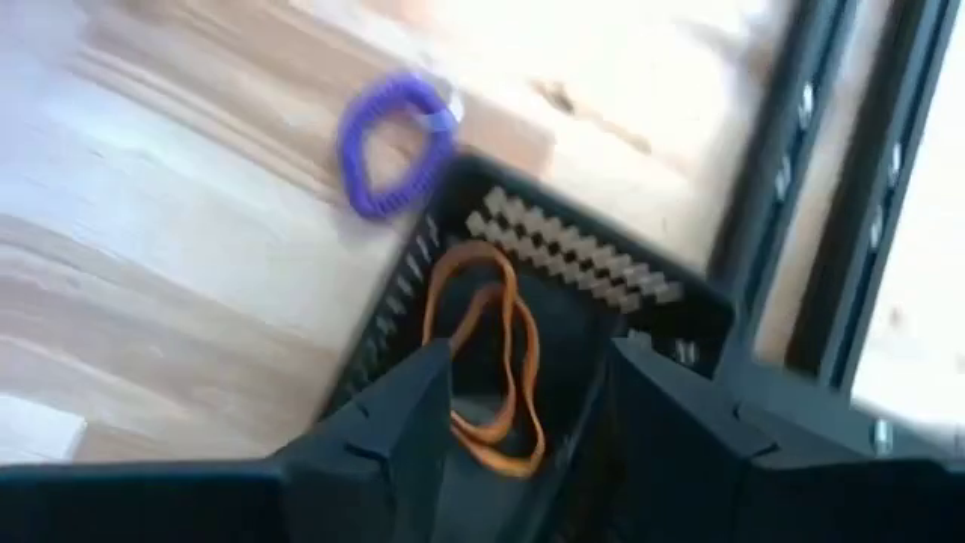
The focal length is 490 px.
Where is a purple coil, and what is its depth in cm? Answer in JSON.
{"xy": [403, 92], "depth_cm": 19.5}
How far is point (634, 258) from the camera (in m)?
0.168
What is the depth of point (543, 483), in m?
0.198
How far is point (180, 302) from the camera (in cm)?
17.7
